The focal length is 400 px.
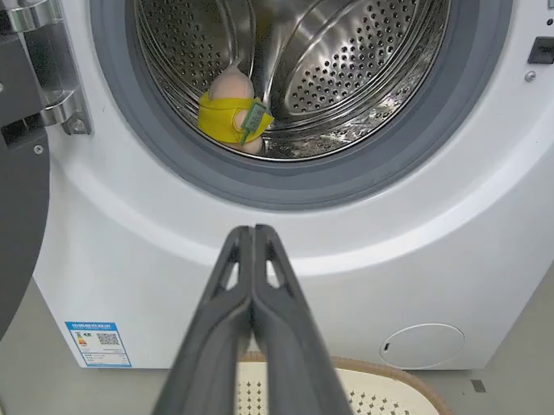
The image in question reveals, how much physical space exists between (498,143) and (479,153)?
0.019 m

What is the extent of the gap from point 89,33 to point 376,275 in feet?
1.250

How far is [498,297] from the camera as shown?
1.614 ft

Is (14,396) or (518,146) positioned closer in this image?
(518,146)

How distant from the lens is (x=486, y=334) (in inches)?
21.26

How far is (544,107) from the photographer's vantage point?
36.5 cm

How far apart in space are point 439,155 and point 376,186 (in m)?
0.067

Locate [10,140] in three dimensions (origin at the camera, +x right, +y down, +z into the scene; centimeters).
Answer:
(-20.9, -5.2, 29.6)

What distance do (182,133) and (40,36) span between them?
6.18 inches

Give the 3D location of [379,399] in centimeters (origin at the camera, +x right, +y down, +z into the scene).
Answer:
(12.2, 23.3, 47.5)

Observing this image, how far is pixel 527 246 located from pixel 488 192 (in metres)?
0.093

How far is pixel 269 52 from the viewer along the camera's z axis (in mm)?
592

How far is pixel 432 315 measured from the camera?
512 mm

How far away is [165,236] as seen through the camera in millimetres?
438

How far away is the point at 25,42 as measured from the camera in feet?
1.025

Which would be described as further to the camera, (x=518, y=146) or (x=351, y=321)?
(x=351, y=321)

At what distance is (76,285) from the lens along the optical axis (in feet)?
1.529

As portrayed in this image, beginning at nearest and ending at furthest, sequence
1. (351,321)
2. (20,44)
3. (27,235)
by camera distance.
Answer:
(20,44)
(27,235)
(351,321)

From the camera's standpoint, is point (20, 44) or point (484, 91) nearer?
point (20, 44)

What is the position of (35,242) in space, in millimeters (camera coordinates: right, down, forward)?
(-213, 31, 335)

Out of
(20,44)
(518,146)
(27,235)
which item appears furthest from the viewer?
(518,146)

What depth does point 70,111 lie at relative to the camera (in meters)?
0.341

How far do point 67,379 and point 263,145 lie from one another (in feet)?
1.555
